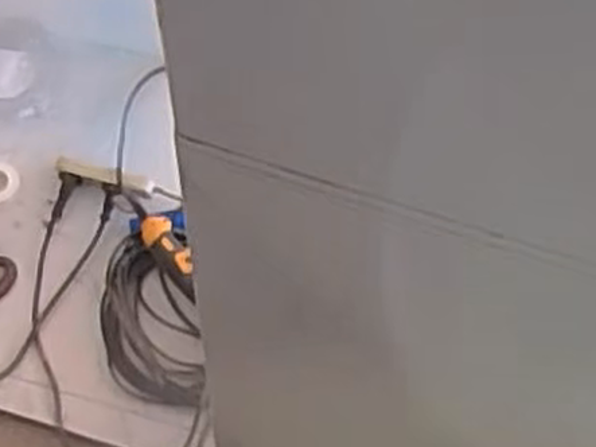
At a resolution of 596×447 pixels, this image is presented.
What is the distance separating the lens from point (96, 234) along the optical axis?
142.6 centimetres

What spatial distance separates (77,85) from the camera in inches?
59.12

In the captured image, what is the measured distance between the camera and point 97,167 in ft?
4.70

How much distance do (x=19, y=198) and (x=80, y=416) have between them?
323 mm

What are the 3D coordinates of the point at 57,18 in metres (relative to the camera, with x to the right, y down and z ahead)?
(-0.366, -0.312, 1.535)

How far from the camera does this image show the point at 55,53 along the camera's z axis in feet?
5.04

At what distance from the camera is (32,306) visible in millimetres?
1407

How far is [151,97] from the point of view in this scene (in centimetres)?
148.7

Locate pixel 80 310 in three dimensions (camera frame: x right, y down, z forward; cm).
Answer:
(-30.1, 11.9, 140.4)

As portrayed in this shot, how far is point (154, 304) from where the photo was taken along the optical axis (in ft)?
4.59

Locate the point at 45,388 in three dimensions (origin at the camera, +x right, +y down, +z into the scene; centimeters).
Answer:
(-34.0, 22.1, 136.9)

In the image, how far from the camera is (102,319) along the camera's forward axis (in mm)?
1395

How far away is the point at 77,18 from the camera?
1.53 meters
